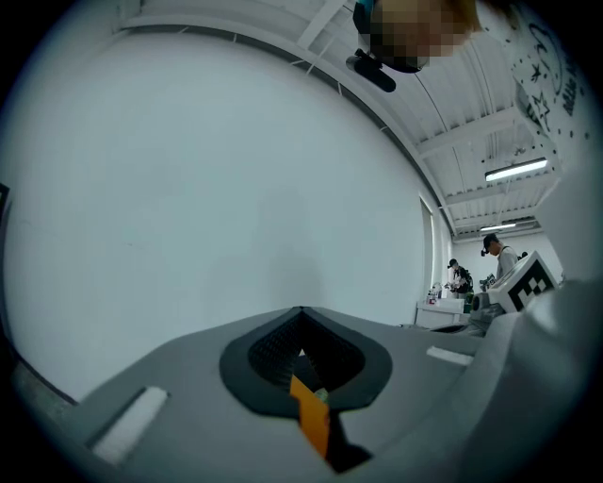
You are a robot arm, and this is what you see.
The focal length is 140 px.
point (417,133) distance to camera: 127 cm
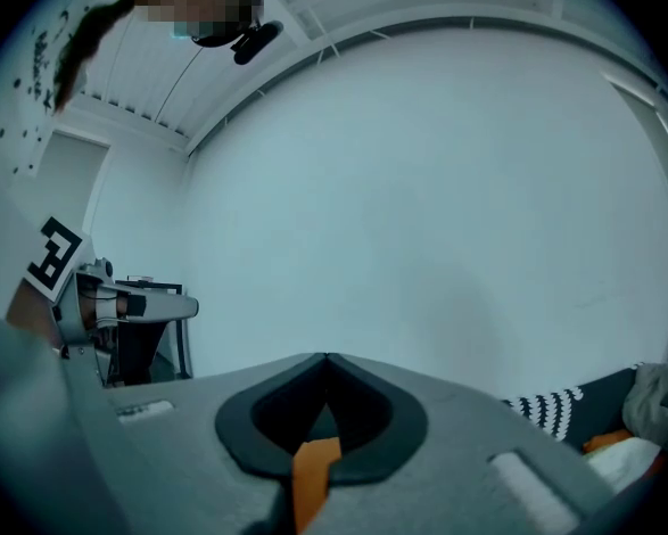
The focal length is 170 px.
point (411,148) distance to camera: 53 cm
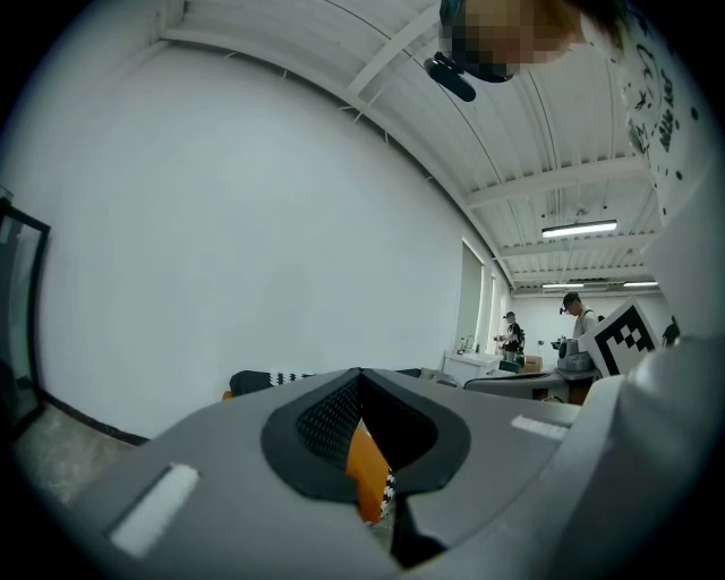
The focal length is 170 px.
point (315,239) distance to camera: 94 cm
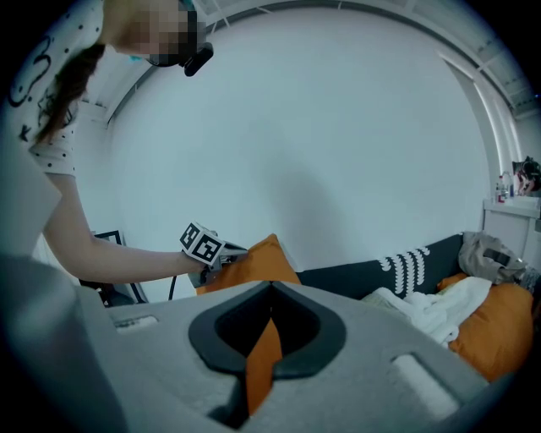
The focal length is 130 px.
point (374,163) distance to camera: 43 cm
